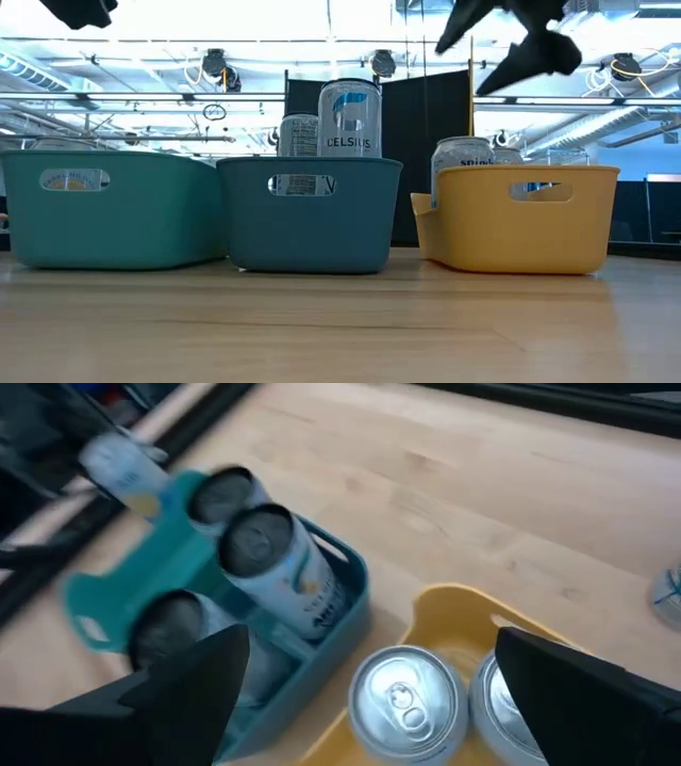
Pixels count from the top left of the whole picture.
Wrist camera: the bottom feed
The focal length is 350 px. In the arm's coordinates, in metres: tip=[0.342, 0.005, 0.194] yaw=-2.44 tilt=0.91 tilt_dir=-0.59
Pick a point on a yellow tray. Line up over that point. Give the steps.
Yellow tray: at (458, 605)
Spot straight below the gripper: (416, 685)
Offset right in the picture ≈ 0.027 m
Offset up in the picture ≈ 0.068 m
Picture right, in the arm's axes = (cos(yaw), sin(yaw)) = (cos(-2.44), sin(-2.44)) = (-0.764, -0.645)
Picture up, in the arm's axes = (-sin(yaw), cos(yaw)) = (0.645, -0.764)
Move = offset right × picture right + offset up × picture up = 0.027 × (-0.764, -0.645) + 0.068 × (0.645, -0.764) = (0.023, -0.069) m
New position = tip + move = (0.342, 0.005) + (0.023, -0.069) = (0.365, -0.064) m
Length of the move = √(0.023² + (-0.069)²) = 0.073 m
Lined up before moving (within 0.02 m)? 0.073 ≥ 0.02, so no
